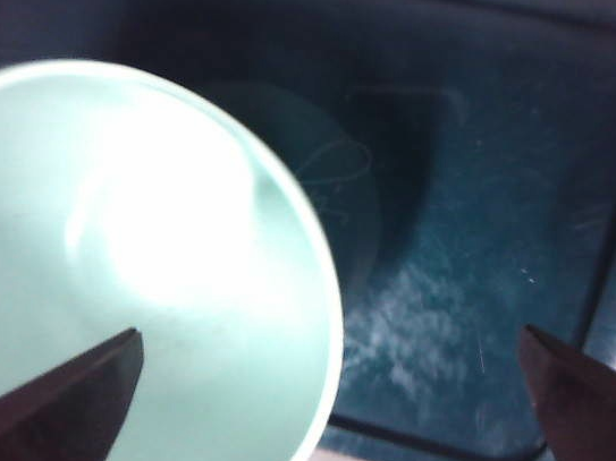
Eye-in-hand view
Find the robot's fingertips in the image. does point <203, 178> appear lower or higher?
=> higher
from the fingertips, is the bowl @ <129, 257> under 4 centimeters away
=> nope
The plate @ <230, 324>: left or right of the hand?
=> left
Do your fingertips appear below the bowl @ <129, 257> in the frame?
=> yep
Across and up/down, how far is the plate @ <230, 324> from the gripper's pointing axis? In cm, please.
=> left: 3.5 centimeters / down: 2.4 centimeters
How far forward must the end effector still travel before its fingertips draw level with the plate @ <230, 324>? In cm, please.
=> roughly 4.5 centimeters
